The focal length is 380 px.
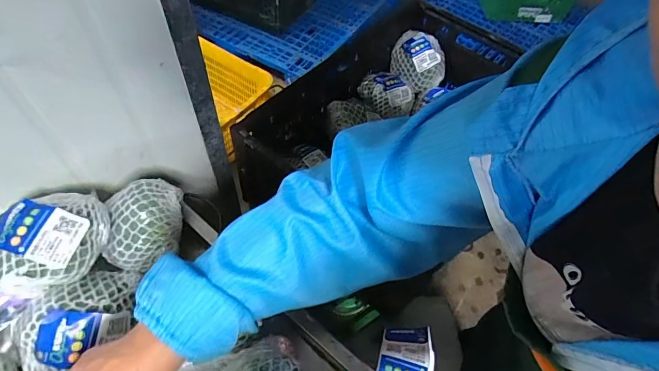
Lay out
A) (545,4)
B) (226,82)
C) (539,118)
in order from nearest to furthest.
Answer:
(539,118), (226,82), (545,4)

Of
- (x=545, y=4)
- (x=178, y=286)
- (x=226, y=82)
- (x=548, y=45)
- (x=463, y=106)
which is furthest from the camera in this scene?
(x=545, y=4)

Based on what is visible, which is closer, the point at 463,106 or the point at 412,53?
the point at 463,106

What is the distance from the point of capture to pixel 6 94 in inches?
15.97

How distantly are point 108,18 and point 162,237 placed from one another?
27.3cm

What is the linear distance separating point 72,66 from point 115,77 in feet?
0.18

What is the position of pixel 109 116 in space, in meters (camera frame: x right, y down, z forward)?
(-0.308, -0.097, 0.530)

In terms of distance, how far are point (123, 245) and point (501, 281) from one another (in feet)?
4.50

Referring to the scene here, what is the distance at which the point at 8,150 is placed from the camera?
1.455 ft

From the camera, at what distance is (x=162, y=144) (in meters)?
0.63

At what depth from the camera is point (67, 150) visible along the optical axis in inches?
19.94

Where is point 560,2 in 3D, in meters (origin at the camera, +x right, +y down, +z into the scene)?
(1.401, -1.107, 2.292)

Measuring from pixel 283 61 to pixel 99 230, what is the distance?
2070mm

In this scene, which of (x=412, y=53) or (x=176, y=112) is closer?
(x=176, y=112)

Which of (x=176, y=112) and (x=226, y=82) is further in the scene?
(x=226, y=82)

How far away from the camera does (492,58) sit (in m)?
1.00

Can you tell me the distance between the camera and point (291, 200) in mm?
353

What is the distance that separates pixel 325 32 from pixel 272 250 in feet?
8.61

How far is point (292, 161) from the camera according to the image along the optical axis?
76.6 cm

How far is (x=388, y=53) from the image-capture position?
1.01 meters

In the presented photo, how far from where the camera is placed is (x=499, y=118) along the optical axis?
0.24m

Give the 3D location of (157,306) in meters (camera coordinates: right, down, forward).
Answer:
(-0.147, 0.103, 0.324)

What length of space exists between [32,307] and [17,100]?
0.23 metres
